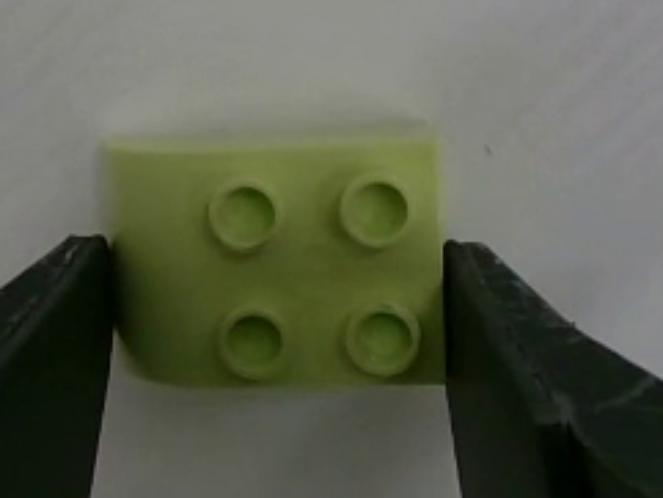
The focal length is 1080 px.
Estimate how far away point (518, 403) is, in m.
0.089
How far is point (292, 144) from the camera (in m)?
0.141
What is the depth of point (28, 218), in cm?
15.6
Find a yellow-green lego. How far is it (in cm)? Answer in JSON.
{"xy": [281, 262], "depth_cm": 13.9}
